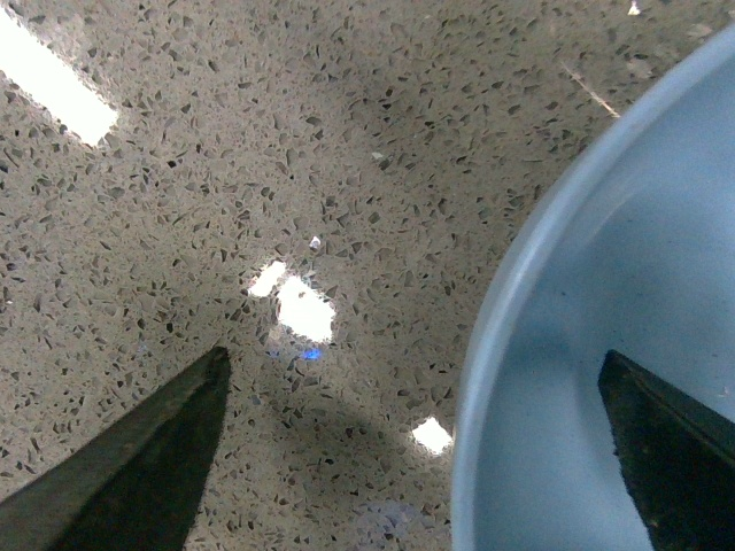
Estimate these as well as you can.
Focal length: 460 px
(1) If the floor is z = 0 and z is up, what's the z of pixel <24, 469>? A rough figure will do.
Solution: Its height is 0 centimeters.
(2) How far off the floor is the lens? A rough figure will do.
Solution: It's 11 centimeters up.
